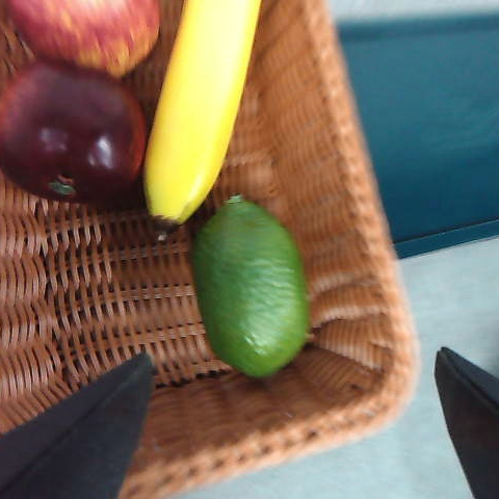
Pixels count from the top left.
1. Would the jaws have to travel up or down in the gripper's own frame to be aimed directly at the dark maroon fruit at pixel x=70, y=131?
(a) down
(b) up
(b)
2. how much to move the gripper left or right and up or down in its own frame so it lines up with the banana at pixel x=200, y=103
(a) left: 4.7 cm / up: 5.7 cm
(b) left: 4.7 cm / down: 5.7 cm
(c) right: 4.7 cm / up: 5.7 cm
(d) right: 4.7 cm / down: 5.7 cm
(a)
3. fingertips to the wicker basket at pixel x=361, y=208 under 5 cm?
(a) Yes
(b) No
(b)
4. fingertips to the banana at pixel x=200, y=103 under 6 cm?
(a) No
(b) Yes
(a)
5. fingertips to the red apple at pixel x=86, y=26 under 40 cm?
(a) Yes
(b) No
(a)
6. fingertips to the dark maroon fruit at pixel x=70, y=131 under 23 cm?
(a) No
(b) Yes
(b)
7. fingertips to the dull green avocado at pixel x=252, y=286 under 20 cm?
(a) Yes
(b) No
(a)
